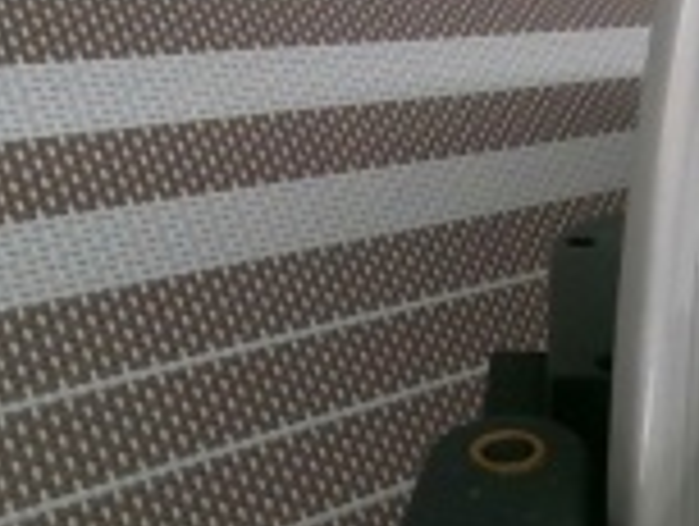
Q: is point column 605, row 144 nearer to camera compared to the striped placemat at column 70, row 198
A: no
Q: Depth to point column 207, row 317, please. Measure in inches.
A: approx. 5.6 inches
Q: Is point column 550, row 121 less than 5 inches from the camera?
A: no
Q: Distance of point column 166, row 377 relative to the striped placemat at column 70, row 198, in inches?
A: approx. 1.1 inches
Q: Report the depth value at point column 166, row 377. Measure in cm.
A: approx. 13.8 centimeters
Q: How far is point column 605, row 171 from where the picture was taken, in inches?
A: approx. 7.1 inches
